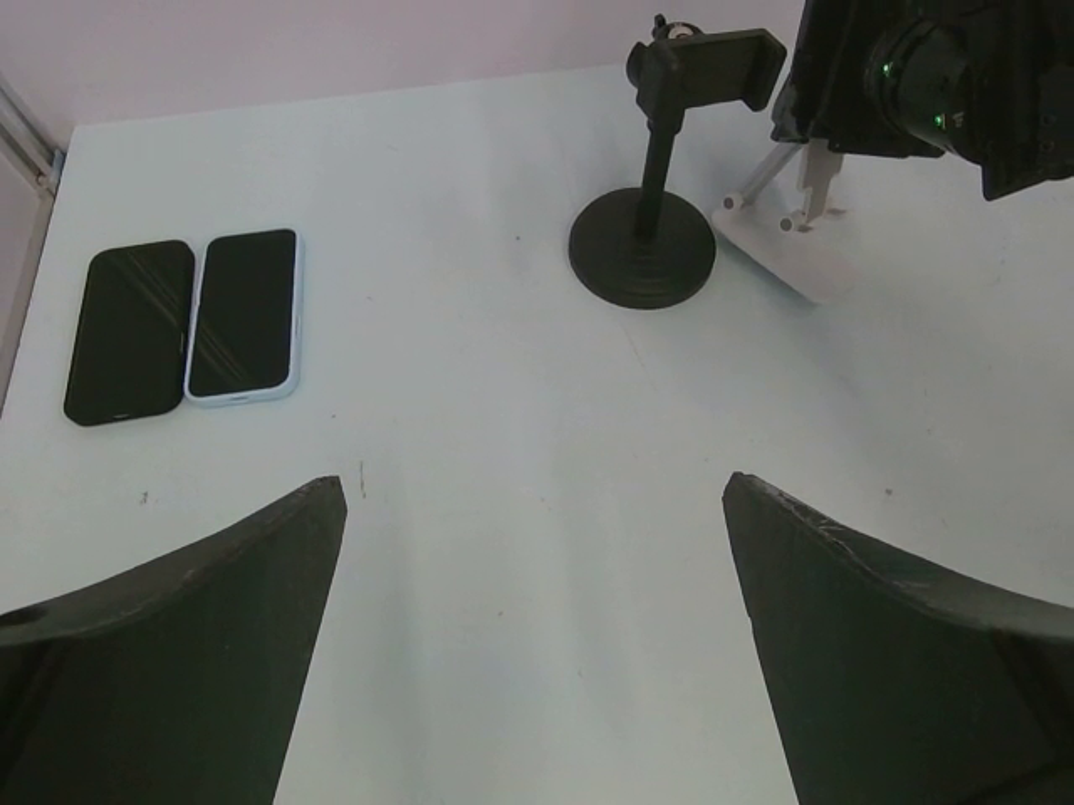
Operator: In a per-half count of items, which half's total, left or right, does the phone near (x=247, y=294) not add to?
1: right
2: left
Robot: 1
Operator: If you stood in front of the camera looking at it, would the phone be on your right?
1: yes
2: no
Robot: 1
